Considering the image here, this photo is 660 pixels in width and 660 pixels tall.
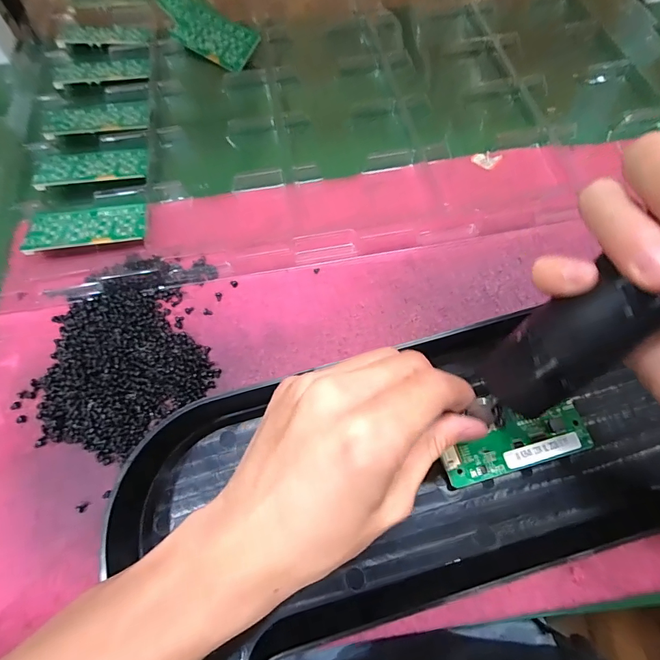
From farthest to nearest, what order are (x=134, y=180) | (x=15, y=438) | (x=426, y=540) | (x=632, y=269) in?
(x=134, y=180) > (x=15, y=438) > (x=426, y=540) > (x=632, y=269)

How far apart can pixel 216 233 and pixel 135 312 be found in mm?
93

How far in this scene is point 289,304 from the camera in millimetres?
317

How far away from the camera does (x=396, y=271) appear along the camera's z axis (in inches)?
12.81

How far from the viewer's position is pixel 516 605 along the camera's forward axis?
23.5cm

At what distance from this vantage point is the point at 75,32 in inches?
17.64

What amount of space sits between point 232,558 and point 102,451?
0.159 metres

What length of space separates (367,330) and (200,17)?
396 mm

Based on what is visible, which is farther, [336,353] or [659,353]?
[336,353]

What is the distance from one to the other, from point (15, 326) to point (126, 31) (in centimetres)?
35.3

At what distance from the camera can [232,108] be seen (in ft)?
1.414

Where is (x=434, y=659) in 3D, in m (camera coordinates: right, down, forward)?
(0.089, 0.280, 0.349)

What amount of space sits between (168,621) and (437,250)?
288 mm

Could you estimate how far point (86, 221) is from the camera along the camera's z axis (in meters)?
0.338

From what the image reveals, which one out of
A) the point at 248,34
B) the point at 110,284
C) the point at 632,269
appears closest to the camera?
the point at 632,269

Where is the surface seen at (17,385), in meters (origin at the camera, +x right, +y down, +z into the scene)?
(-0.222, 0.039, 0.292)

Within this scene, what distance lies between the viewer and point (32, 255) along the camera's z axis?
0.328 m

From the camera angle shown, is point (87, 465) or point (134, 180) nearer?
point (87, 465)

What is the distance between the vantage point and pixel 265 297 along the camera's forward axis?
0.320 meters

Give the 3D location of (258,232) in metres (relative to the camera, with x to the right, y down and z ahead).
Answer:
(-0.060, -0.082, 0.346)

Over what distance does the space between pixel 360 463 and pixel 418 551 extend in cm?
13.9

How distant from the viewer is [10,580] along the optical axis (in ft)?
0.807

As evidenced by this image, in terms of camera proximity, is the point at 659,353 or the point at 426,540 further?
the point at 426,540
